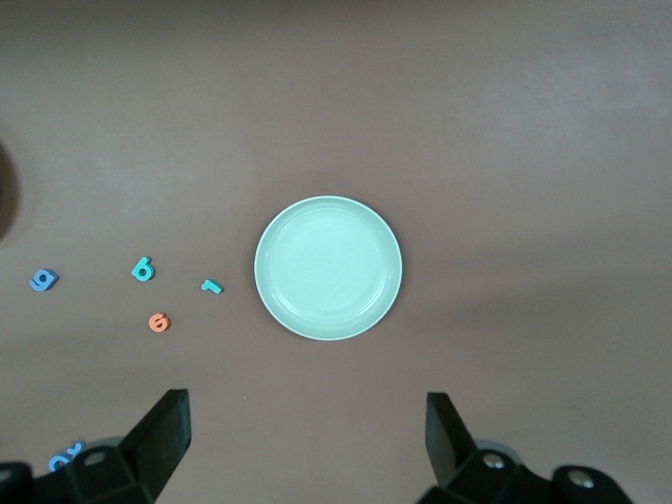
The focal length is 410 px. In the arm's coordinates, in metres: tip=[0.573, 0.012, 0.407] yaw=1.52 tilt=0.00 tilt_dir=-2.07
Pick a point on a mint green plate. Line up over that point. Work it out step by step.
Mint green plate: pixel (328, 268)
Spot straight below the gripper: (329, 263)
Error right in the image ≈ -0.002 m
Error up in the image ≈ -0.007 m
Image right, in the arm's axes = (cos(yaw), sin(yaw)) = (cos(1.52), sin(1.52)) = (0.051, 0.999)
Image up, in the arm's axes = (-sin(yaw), cos(yaw)) = (-0.999, 0.051)
Move = error right × image right + error up × image up = -0.002 × (0.051, 0.999) + (-0.007) × (-0.999, 0.051) = (0.007, -0.002) m
New position = tip + move = (0.573, 0.012) + (0.007, -0.002) = (0.580, 0.010) m
Length of the move = √(0.007² + (-0.002)²) = 0.007 m
Lined up to begin with (within 0.02 m)? 0.007 < 0.02, so yes
